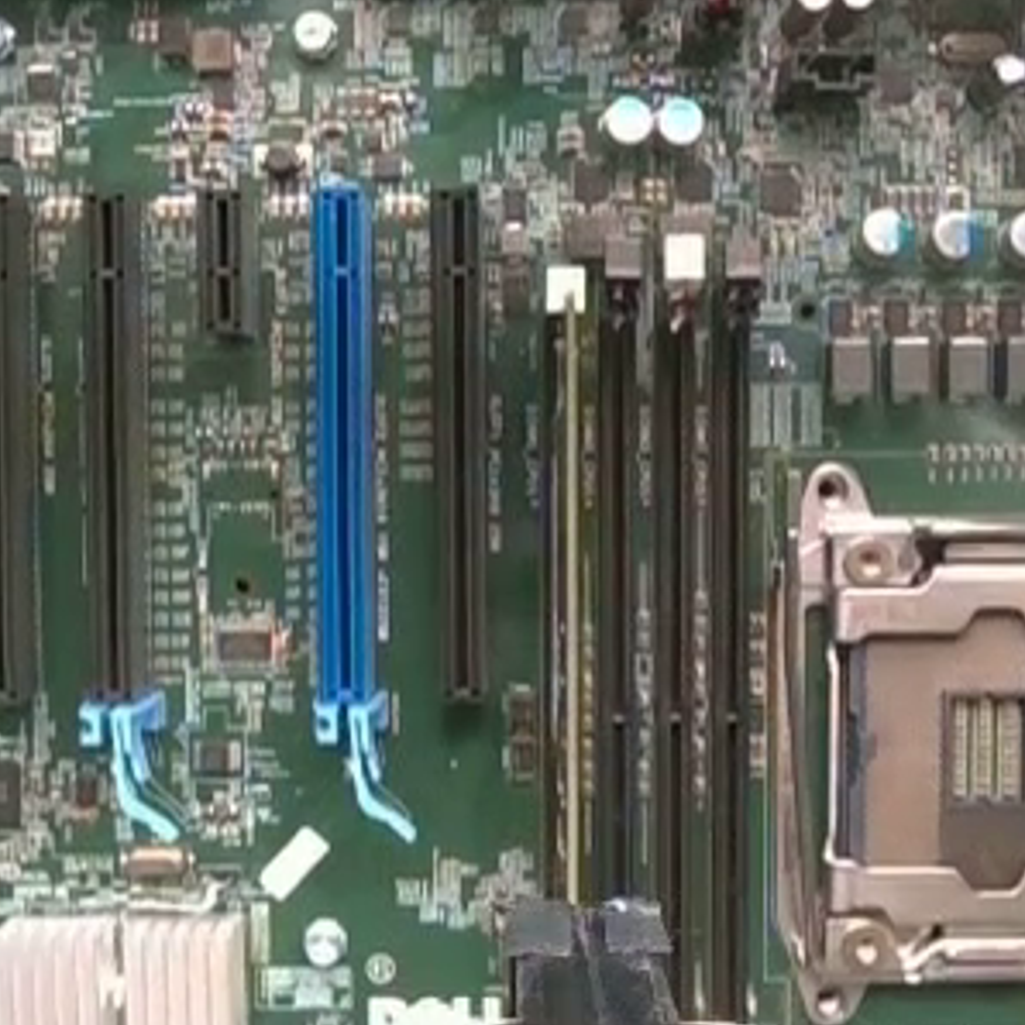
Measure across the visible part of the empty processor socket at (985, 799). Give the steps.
Physical size ≈ 8.4 cm
Endpoints: (985, 521), (985, 982)
Apparent size = 982 - 521 = 461 px
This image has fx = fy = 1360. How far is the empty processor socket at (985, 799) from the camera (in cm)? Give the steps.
Distance = focal length · physical size / apparent size = 1360 · 8.4 / 461 = 24.8 cm
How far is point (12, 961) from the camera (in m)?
0.239
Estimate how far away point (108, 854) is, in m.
0.248
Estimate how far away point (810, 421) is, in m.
0.246
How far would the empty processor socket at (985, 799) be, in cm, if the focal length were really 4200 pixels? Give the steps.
Distance = focal length · physical size / apparent size = 4200 · 8.4 / 461 = 76.5 cm
